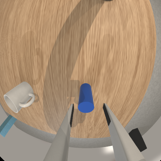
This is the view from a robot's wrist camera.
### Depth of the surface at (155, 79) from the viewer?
That's 1042 mm.

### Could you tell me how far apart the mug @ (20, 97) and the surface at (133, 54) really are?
It's about 352 mm.

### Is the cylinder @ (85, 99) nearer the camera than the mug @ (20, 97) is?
yes

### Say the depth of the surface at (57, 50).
Close to 166 mm.

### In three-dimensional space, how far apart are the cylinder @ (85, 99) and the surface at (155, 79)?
Straight line: 1993 mm.

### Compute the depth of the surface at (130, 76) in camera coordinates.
The surface at (130, 76) sits about 181 mm away.

